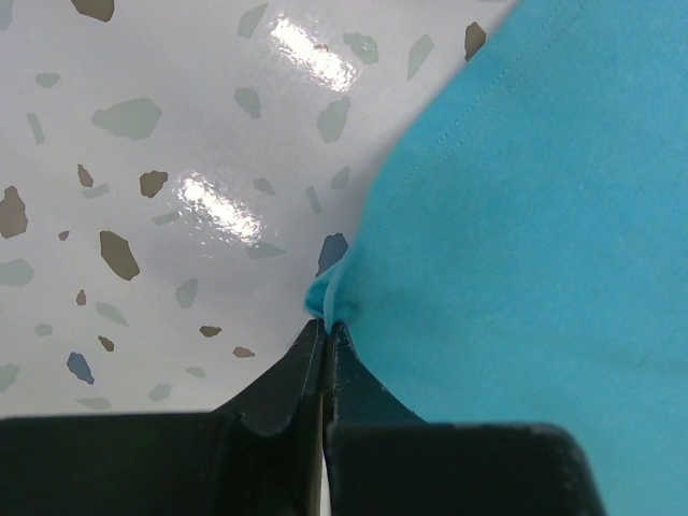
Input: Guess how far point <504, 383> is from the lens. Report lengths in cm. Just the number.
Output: 17.9
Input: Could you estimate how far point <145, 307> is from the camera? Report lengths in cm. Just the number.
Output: 17.1
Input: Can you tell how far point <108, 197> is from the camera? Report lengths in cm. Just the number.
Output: 15.8
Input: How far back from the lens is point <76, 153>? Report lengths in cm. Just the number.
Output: 15.4
